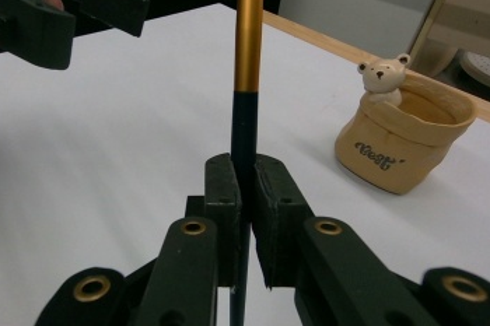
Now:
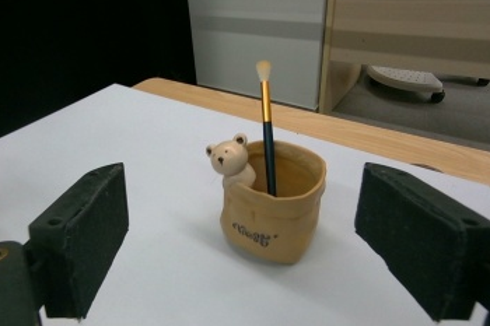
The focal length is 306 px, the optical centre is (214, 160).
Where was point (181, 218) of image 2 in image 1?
[290, 134]
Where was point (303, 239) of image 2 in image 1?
[423, 173]
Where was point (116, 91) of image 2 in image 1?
[221, 10]
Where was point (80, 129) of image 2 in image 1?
[188, 37]
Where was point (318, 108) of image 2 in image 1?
hidden
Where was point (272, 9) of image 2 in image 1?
out of view
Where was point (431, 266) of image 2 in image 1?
on the gripper
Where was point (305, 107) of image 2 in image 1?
hidden
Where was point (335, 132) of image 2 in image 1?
hidden
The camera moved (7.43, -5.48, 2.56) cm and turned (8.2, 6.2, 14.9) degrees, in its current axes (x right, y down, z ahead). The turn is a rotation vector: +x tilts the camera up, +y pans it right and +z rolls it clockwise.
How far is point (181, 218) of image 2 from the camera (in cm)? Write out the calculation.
Match in image 1: (290, 134)
Lens distortion: small
Without the rotation = (290, 134) rotated by (-8.2, -6.2, -14.9) degrees = (252, 164)
Parallax in x = 252 - 181 = 71 px
Pixels from centre = 252 - 214 = 38 px
Depth = (focal length * move right - pixels from centre * move ahead) / parallax = (306 * 7.43 - 38 * 2.56) / 71 = (2273.58 - 97.28) / 71 = 2176.3 / 71 = 30.7 cm
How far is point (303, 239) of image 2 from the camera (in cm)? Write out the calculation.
Match in image 1: (423, 173)
Lens distortion: small
Without the rotation = (423, 173) rotated by (-8.2, -6.2, -14.9) degrees = (381, 167)
Parallax in x = 381 - 303 = 78 px
Pixels from centre = 381 - 214 = 167 px
Depth = (focal length * move right - pixels from centre * move ahead) / parallax = (306 * 7.43 - 167 * 2.56) / 78 = (2273.58 - 427.52) / 78 = 1846.06 / 78 = 23.7 cm
